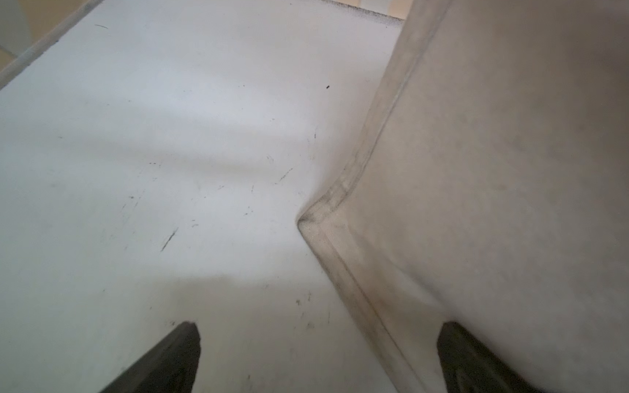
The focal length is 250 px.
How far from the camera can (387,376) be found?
129mm

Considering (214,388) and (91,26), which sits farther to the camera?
(91,26)

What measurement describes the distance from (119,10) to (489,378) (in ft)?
1.249

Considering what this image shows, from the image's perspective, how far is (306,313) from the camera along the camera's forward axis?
0.138 metres

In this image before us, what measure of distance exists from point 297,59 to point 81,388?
0.902 feet

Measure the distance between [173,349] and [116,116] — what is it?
0.177 metres

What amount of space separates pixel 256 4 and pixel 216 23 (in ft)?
0.224

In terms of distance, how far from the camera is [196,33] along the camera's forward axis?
0.254 metres

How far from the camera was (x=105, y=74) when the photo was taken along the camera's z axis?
0.206 metres

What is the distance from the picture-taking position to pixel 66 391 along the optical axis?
0.355ft

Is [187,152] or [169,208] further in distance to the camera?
[187,152]

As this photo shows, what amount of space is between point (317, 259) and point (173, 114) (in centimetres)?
15.4

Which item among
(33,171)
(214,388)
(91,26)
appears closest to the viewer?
(214,388)

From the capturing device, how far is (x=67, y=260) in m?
0.133

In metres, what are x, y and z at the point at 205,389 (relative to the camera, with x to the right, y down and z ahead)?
(-0.051, 0.084, 0.115)

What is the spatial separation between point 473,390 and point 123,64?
0.303 meters

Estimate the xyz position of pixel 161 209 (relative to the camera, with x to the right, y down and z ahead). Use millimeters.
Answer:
(-95, 8, 155)

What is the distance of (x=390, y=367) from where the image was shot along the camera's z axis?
131 mm

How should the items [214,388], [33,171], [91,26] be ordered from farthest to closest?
[91,26], [33,171], [214,388]

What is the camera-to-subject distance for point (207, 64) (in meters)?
0.232

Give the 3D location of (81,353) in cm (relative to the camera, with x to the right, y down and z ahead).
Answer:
(-10.7, 6.7, 11.5)

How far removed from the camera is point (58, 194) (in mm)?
149
